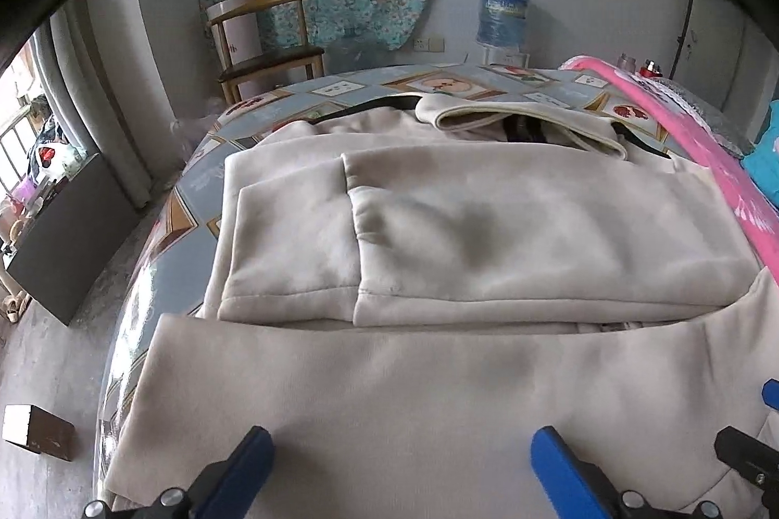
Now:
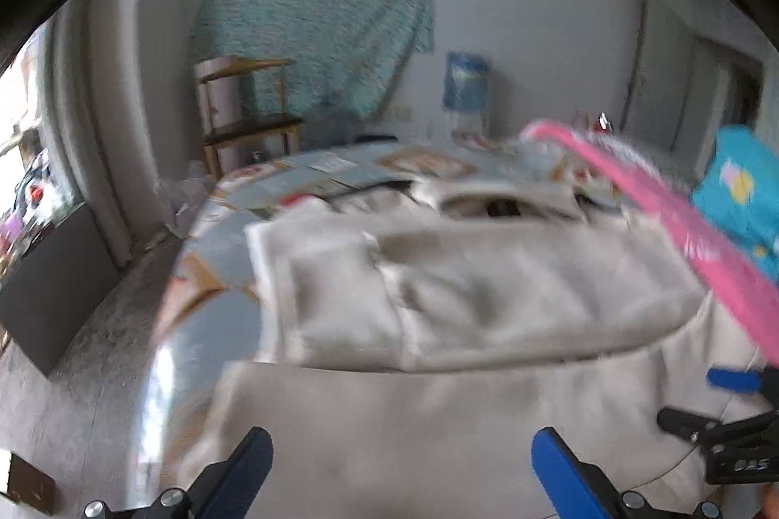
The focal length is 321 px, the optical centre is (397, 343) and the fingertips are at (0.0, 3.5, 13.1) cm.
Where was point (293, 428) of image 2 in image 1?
[210, 397]
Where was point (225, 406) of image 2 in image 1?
[146, 367]
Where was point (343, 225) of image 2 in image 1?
[322, 148]
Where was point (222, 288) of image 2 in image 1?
[191, 227]
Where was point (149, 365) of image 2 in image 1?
[119, 316]
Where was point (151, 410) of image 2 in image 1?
[114, 368]
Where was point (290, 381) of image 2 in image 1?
[213, 340]
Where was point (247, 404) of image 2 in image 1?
[167, 366]
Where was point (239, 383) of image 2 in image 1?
[159, 341]
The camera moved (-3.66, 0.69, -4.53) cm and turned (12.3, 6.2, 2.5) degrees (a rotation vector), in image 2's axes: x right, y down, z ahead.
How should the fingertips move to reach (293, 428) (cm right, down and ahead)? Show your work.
Same point in image 1: (210, 397)
Lens distortion: too large to triangulate
Depth by eye ≈ 14.4 cm
Right of the camera ≈ -5.0 cm
Down from the camera ≈ 4.1 cm
Offset = (right, down, depth) - fingertips = (-5.0, 4.1, 14.4) - (0.0, 3.5, 13.1) = (-5.0, 0.6, 1.3) cm
Between the fingers? maybe
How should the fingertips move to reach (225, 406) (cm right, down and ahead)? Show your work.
Same point in image 1: (146, 367)
Lens distortion: too large to triangulate
Depth by eye ≈ 14.3 cm
Right of the camera ≈ -8.7 cm
Down from the camera ≈ 3.2 cm
Offset = (right, down, depth) - fingertips = (-8.7, 3.2, 14.3) - (0.0, 3.5, 13.1) = (-8.7, -0.3, 1.2) cm
Between the fingers? no
